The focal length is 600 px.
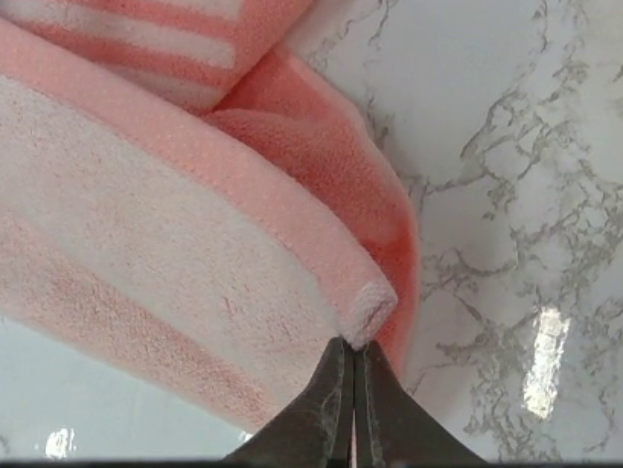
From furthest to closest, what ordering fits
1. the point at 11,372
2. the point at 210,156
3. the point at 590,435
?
the point at 11,372 > the point at 590,435 > the point at 210,156

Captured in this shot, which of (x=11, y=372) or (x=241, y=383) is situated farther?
(x=11, y=372)

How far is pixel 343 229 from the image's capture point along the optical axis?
0.152m

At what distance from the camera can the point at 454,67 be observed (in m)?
0.239

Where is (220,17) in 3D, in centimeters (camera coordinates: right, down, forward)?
(-3.3, -8.0, 22.9)

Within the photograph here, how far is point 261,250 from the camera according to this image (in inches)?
6.73

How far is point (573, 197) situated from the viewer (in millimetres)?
223

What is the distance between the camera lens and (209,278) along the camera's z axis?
0.189 metres

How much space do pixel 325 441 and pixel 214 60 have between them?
0.598 ft

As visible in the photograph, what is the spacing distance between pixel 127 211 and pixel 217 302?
4.2 centimetres

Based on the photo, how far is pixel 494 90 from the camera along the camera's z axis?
0.769 ft

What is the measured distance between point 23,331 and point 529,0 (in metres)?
0.265

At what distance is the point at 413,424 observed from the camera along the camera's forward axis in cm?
8.9

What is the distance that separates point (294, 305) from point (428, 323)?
0.281 feet

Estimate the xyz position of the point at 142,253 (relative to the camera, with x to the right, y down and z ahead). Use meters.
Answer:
(-0.056, 0.007, 0.202)

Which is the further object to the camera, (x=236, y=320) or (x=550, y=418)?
(x=550, y=418)

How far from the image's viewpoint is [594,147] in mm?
222

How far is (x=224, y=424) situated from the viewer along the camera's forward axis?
25.6cm

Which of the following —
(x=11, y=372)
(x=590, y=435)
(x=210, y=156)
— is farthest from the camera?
(x=11, y=372)

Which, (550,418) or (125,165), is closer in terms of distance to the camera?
(125,165)

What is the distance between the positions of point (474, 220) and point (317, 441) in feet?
0.546

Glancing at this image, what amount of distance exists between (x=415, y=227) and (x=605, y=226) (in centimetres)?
7.3

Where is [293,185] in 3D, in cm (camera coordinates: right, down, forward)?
(-0.5, -1.3, 16.3)
